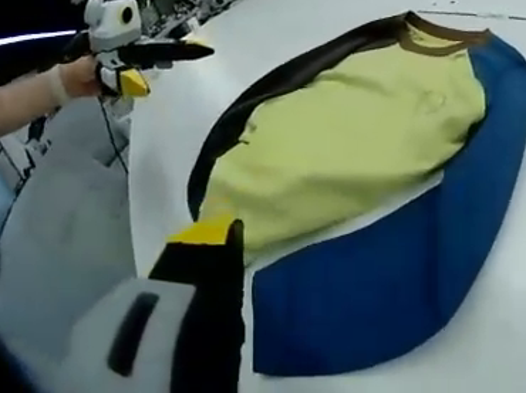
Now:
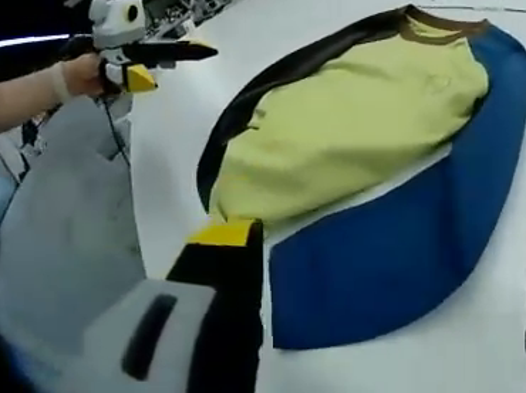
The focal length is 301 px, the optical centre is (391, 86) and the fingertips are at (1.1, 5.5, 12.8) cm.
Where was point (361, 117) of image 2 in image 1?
[353, 135]
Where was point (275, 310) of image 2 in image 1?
[257, 336]
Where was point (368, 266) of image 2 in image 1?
[352, 299]
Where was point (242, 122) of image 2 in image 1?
[233, 136]
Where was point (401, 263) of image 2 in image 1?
[385, 298]
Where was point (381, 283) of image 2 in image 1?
[365, 317]
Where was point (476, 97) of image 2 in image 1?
[472, 122]
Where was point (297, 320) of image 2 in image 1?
[281, 347]
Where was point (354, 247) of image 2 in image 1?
[338, 279]
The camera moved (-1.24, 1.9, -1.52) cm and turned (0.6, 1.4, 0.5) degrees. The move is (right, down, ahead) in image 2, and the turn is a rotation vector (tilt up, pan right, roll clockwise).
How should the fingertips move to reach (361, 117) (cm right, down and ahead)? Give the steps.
In image 1: (353, 135)
Lens distortion: small
Corrected for the turn = (353, 135) rotated by (-0.6, -1.4, -0.5) degrees = (346, 139)
Shift in y = 139 - 117 = 22 px
Pixels from centre = 139 - 86 = 53 px
Depth = (focal length * move down - pixels from centre * move ahead) / shift = (301 * 1.9 - 53 * (-1.52)) / 22 = (571.9 - (-80.56)) / 22 = 652.46 / 22 = 29.7 cm
Right of the camera = (x - centre x) * depth / focal length = (361 - 391) * 29.7 / 301 = -3.0 cm
Down from the camera = (y - centre y) * depth / focal length = (117 - 86) * 29.7 / 301 = 3.1 cm
From the fingertips = (right, down, depth) - fingertips = (-3.0, 3.1, 29.7) - (1.1, 5.5, 12.8) = (-4.1, -2.4, 16.9) cm
Between the fingers? no
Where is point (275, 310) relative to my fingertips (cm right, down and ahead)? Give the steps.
In image 1: (257, 336)
Lens distortion: too large to triangulate
Depth by eye: about 13.9 cm
Right of the camera: about -7.3 cm
Down from the camera: about 14.0 cm
From the fingertips = (right, down, depth) - fingertips = (-7.3, 14.0, 13.9) - (1.1, 5.5, 12.8) = (-8.4, 8.5, 1.1) cm
Between the fingers? no
